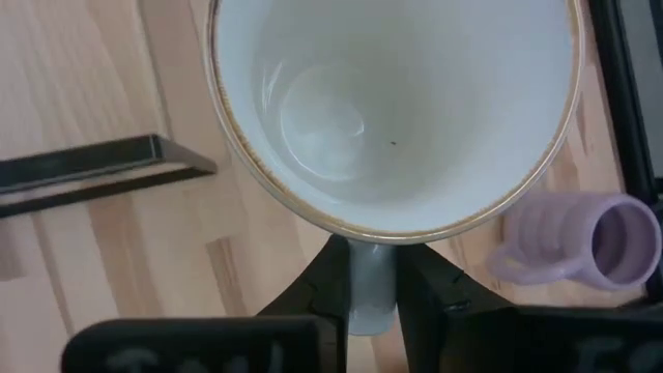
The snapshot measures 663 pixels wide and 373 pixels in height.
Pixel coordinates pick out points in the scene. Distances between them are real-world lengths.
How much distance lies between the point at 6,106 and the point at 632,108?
0.650 m

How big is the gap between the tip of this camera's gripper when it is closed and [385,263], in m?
0.018

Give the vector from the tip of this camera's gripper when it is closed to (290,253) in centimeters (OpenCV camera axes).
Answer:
(-5.3, 4.7, 22.7)

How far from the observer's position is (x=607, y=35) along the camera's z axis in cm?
39.3

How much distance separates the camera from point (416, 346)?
0.260 feet

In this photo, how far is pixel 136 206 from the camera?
0.310 meters

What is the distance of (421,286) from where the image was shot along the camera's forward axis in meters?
0.075

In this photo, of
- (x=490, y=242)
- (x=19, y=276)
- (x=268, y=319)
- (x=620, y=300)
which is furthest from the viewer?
(x=620, y=300)

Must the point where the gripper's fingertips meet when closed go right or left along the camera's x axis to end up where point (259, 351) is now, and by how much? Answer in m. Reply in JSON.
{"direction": "left", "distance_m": 0.018}

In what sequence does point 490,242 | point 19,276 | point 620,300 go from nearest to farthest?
point 19,276
point 490,242
point 620,300

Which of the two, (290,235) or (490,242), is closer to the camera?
(290,235)

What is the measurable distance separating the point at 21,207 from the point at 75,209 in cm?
4.1

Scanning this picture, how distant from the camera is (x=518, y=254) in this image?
0.351m

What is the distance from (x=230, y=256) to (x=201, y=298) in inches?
1.89

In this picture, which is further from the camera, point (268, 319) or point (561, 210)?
point (561, 210)

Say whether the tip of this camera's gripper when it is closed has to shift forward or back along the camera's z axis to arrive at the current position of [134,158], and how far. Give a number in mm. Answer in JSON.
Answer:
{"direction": "forward", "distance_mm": 32}

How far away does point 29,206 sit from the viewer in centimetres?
29.3

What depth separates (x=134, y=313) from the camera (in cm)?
30.9

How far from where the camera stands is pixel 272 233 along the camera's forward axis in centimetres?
33.3

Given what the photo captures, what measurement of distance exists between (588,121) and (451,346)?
1.501 feet

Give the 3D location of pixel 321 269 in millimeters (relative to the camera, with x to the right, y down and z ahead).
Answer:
(-3, 19, 78)

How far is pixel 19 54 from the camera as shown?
29.2 centimetres

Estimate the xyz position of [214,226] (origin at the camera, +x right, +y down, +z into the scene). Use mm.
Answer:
(-114, 37, 323)

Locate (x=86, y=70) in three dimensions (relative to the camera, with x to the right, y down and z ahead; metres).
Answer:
(-0.224, -0.106, 0.301)

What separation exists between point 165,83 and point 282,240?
186 mm

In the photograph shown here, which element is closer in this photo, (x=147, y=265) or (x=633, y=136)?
(x=147, y=265)

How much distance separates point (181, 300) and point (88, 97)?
8.08 inches
